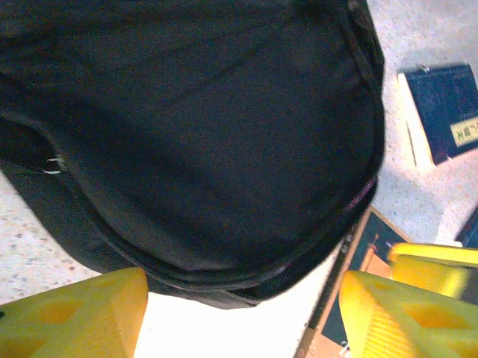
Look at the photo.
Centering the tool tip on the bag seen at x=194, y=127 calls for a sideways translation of 0.04m left.
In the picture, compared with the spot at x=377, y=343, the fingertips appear higher.
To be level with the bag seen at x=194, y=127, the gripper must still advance 0.14m.
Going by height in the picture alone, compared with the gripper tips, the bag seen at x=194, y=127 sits higher.
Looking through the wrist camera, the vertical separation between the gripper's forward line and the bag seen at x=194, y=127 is 0.01m up.
